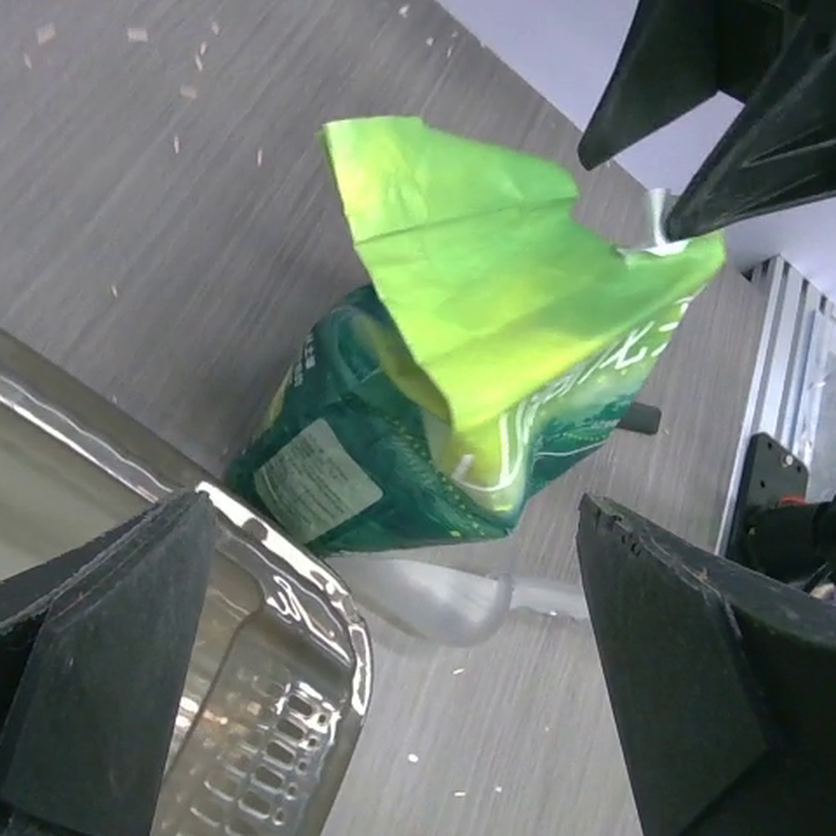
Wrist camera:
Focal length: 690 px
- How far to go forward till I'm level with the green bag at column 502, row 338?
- 8.6 cm more.
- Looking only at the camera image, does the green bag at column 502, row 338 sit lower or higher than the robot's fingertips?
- The green bag at column 502, row 338 is higher in the camera image.
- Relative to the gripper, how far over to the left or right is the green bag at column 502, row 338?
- It's 3.5 cm to the right.
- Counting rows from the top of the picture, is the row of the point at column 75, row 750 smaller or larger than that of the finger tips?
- The row number is larger for the point at column 75, row 750.
